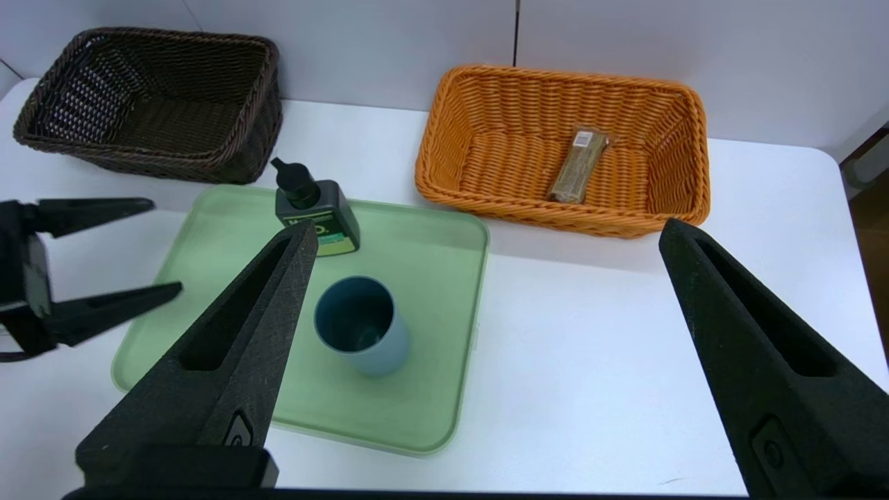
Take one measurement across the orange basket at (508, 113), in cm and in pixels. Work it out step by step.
Physical span: about 29.8 cm
Edge pixels: (422, 140), (708, 164)
Span in pixels = sqrt((708 - 422)^2 + (164 - 140)^2) = 287 px
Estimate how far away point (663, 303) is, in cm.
48.4
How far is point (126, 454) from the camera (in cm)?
5.8
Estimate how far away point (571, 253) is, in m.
0.520
